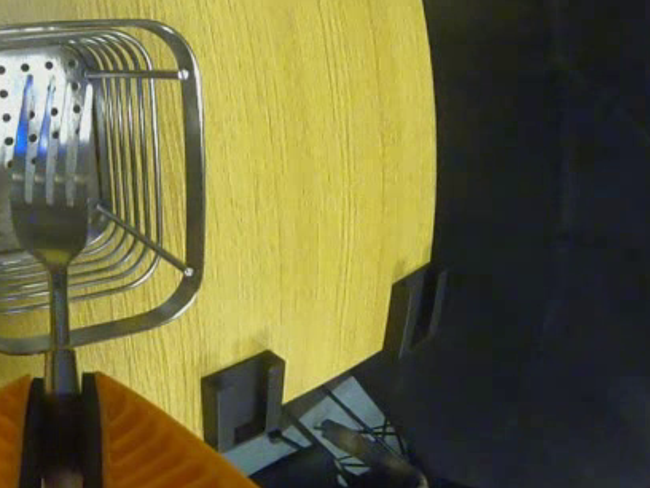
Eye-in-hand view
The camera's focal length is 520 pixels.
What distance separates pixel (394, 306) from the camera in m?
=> Approx. 0.442 m
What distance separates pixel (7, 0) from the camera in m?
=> Approx. 0.176 m
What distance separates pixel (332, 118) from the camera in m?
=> Approx. 0.333 m
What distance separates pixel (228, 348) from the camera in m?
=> Approx. 0.333 m
